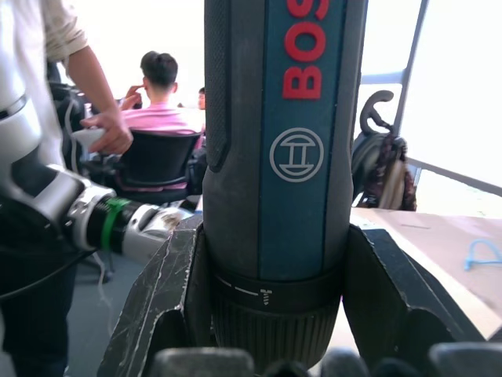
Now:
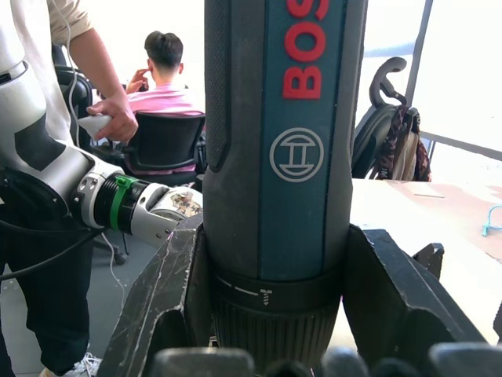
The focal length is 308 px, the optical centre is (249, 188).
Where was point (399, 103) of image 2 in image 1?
[387, 131]
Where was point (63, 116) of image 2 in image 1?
[56, 136]
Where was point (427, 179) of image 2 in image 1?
[413, 208]
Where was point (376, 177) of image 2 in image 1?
[364, 205]
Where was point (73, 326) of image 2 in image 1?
[51, 348]
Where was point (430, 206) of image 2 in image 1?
[415, 238]
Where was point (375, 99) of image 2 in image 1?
[364, 128]
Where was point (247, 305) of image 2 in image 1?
on the gripper
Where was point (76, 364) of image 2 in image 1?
out of view
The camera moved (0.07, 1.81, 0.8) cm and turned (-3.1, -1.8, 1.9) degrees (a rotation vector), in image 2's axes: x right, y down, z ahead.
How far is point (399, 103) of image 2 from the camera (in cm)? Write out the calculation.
Match in image 1: (387, 131)
Lens distortion: small
Without the rotation = (387, 131) rotated by (3.1, 1.8, -1.9) degrees = (398, 108)
Shift in y = 108 − 103 = 5 px, too small to triangulate
Depth ≈ 95.0 cm
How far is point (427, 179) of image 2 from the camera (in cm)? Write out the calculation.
Match in image 1: (413, 208)
Lens distortion: small
Without the rotation = (413, 208) rotated by (3.1, 1.8, -1.9) degrees = (426, 186)
Shift in y = 186 − 179 = 7 px, too small to triangulate
Depth ≈ 98.9 cm
